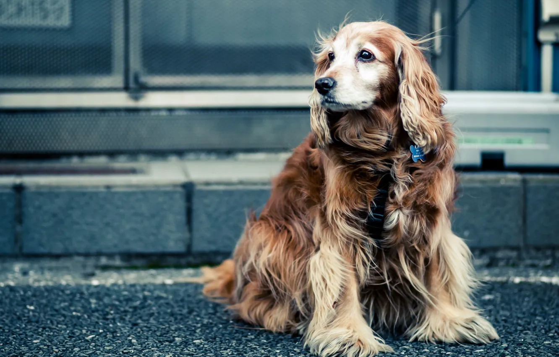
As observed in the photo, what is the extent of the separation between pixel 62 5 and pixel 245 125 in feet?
5.32

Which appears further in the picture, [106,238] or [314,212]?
[106,238]

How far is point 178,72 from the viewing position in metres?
5.05

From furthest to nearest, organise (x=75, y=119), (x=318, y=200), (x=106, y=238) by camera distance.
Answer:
(x=75, y=119) → (x=106, y=238) → (x=318, y=200)

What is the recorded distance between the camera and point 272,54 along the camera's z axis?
513 cm

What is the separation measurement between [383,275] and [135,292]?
146cm

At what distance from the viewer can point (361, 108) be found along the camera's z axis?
8.29 feet

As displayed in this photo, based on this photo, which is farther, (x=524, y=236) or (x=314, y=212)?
(x=524, y=236)

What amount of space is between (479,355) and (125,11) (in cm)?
354

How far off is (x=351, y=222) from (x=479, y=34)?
291 cm

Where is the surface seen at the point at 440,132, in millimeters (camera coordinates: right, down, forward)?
(624, -177, 2568)

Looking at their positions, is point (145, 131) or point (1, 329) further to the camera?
point (145, 131)

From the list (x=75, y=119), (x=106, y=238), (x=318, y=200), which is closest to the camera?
(x=318, y=200)

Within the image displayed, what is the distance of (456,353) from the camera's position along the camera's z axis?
8.60ft

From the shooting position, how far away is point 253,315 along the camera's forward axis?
298cm

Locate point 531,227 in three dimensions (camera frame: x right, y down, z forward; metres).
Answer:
(1.55, 0.30, 4.07)

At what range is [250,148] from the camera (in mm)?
5059

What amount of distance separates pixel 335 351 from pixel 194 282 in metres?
1.39

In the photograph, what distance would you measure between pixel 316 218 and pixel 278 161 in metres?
2.17

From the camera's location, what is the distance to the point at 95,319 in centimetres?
307

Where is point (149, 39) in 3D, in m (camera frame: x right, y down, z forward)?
(-0.98, -1.05, 4.99)

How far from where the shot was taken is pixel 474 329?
8.99 feet

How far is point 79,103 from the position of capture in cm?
487
